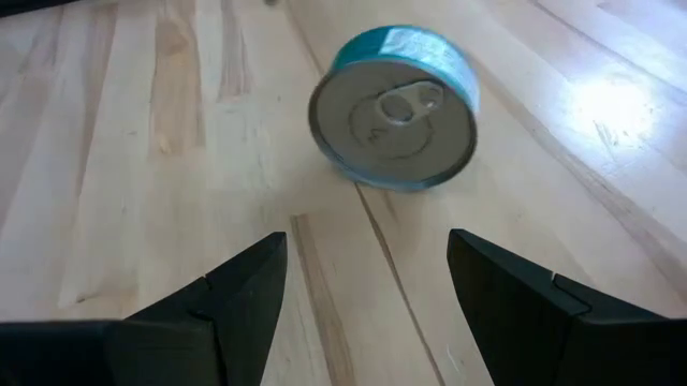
- Is the small round tuna can more than 10 cm wide, edge to edge? Return a boolean.
- False
